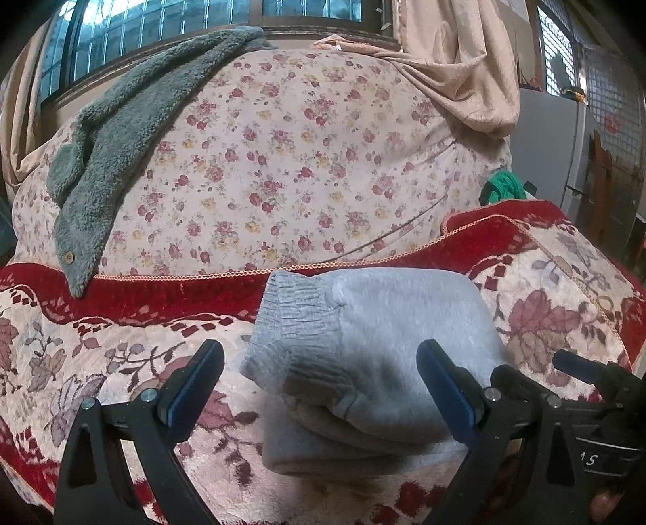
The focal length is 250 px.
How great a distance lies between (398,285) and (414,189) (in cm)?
39.0

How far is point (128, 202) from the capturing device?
411 millimetres

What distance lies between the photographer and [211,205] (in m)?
0.437

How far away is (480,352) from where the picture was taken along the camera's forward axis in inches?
7.45

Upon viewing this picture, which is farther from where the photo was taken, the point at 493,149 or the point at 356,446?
the point at 493,149

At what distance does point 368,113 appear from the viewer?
46.8 centimetres

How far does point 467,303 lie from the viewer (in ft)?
0.757

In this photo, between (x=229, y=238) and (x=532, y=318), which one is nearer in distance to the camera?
(x=532, y=318)

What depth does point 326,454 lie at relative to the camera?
0.136 m

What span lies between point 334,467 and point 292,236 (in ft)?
1.286

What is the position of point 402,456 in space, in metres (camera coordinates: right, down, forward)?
(0.059, 0.134, 0.137)

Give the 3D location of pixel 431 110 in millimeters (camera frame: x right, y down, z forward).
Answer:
(275, -404, 480)

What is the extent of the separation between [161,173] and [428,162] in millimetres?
620

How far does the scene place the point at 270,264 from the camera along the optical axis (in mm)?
461

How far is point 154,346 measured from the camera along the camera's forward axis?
31.0 cm

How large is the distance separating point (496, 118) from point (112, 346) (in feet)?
3.020

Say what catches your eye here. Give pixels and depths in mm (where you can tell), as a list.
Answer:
- grey-green fleece garment (121,133)
- floral quilt (283,162): 460 mm
- grey cabinet (553,150)
- grey fleece pants (376,355): 181 mm
- beige curtain (456,61)
- green cloth (505,188): 515 mm

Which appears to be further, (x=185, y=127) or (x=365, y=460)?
(x=185, y=127)
